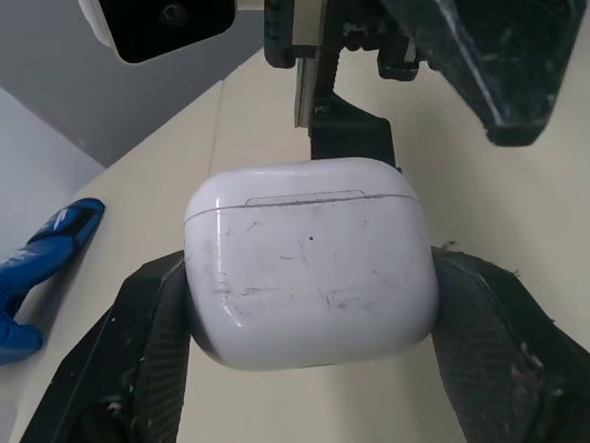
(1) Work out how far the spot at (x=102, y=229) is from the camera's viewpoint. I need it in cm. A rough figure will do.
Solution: 54 cm
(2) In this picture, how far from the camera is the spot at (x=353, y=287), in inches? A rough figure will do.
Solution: 3 in
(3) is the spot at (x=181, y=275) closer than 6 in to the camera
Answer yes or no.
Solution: yes
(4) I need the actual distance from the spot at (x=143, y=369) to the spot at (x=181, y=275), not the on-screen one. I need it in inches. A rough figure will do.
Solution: 1 in
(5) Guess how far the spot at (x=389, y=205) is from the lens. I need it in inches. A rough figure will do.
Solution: 3 in
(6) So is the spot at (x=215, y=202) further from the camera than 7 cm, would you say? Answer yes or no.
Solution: yes
